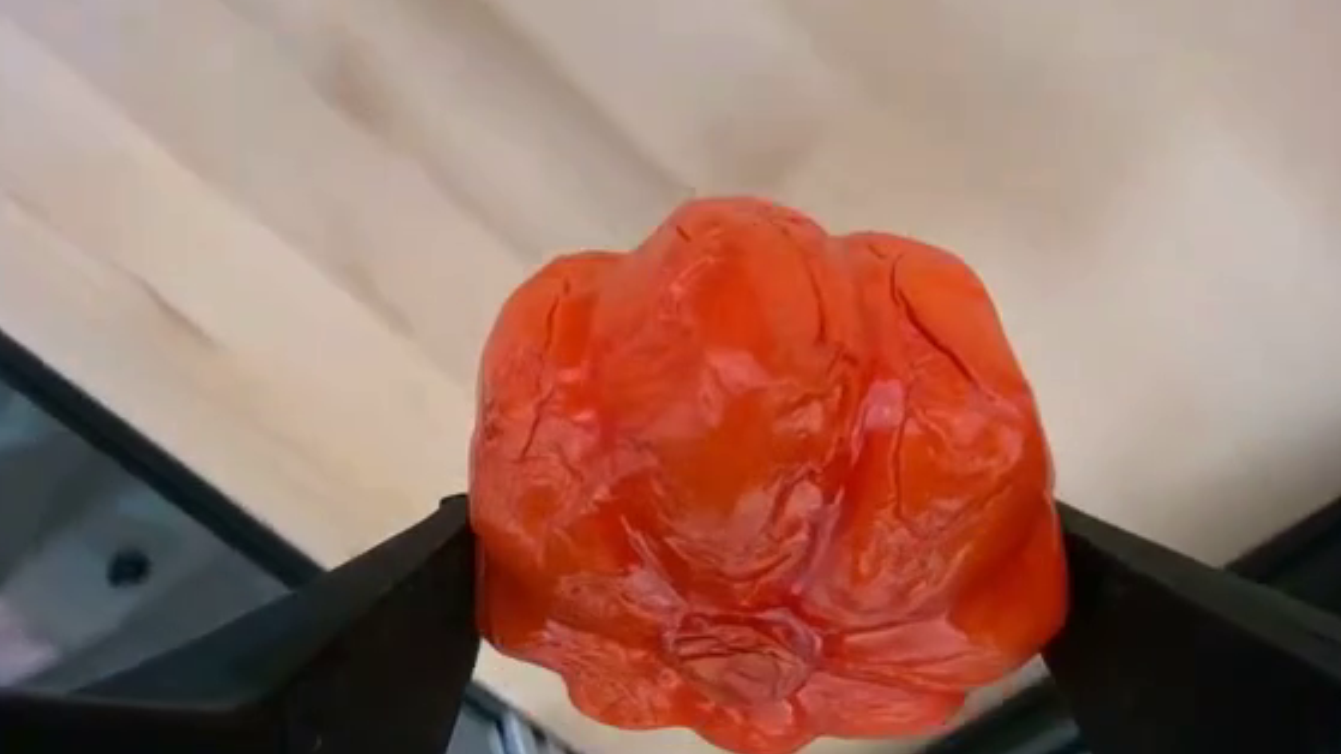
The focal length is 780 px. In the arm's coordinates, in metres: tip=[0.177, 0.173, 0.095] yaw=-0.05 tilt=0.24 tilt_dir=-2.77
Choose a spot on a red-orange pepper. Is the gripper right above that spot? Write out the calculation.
Red-orange pepper: at (756, 471)
Where the gripper would land: (765, 530)
Error right in the image ≈ 0.001 m
Error up in the image ≈ 0.024 m
Image right, in the arm's axes = (cos(yaw), sin(yaw)) = (cos(-0.05), sin(-0.05)) = (0.999, -0.050)
Image up, in the arm's axes = (-sin(yaw), cos(yaw)) = (0.050, 0.999)
Move = error right · image right + error up · image up = 0.001 · (0.999, -0.050) + 0.024 · (0.050, 0.999) = (0.002, 0.024) m
Goal = tip + move = (0.177, 0.173) + (0.002, 0.024) = (0.179, 0.197) m
Length of the move = √(0.002² + 0.024²) = 0.024 m
Lined up (within 0.02 m)? 0.024 ≥ 0.02, so no
